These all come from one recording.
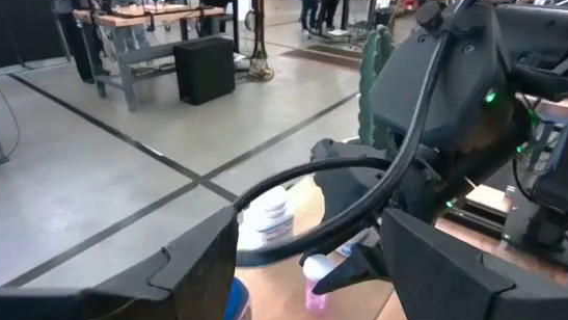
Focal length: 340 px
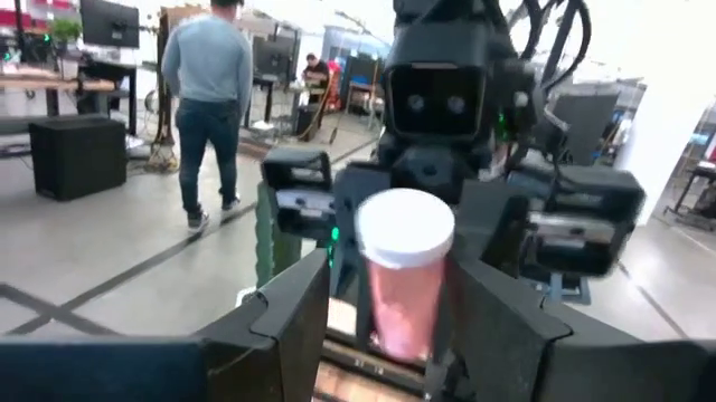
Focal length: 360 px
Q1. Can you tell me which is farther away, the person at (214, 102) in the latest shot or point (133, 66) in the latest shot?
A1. Farther: point (133, 66) in the latest shot

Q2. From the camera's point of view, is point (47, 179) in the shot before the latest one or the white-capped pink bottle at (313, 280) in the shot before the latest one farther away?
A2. Looks like point (47, 179) in the shot before the latest one.

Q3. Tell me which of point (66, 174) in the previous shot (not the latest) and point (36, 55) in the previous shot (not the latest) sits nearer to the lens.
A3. That would be point (66, 174) in the previous shot (not the latest).

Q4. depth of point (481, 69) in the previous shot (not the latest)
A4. Close to 0.19 m.

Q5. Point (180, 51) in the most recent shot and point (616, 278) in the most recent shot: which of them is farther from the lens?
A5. Point (616, 278) in the most recent shot is further.

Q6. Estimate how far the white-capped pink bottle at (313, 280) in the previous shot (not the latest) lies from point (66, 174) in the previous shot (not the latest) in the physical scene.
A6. Just about 2.50 m.

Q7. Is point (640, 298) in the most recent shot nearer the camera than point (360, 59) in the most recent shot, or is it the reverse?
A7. Point (640, 298) in the most recent shot is closer to the camera.

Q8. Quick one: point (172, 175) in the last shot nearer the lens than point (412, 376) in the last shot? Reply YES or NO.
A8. NO.

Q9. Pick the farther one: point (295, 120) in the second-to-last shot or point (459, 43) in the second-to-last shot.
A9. My answer is point (295, 120) in the second-to-last shot.

